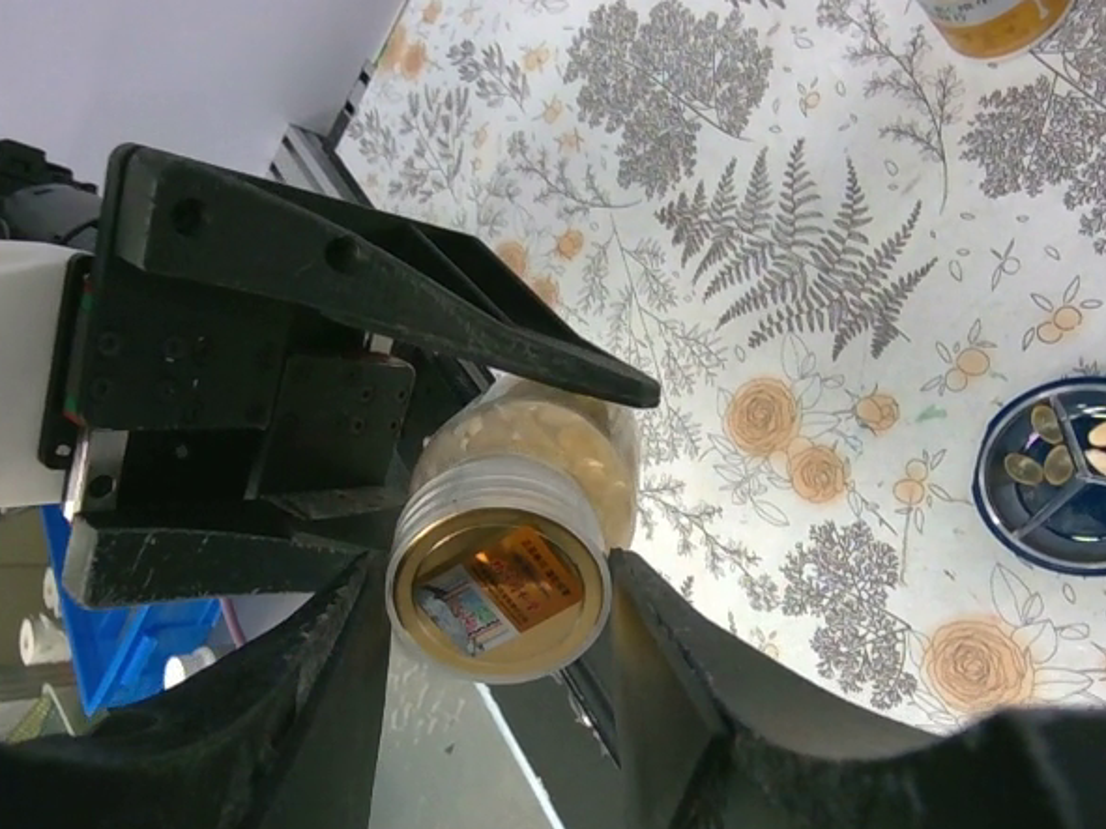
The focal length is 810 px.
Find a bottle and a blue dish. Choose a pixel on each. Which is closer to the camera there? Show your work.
Bottle: pixel (515, 519), depth ≈ 13.4 cm
Blue dish: pixel (1060, 524), depth ≈ 31.1 cm
Compare the depths: 13.4 < 31.1
Answer: bottle
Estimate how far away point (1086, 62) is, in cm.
32.0
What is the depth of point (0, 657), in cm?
219.7
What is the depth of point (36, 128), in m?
0.674
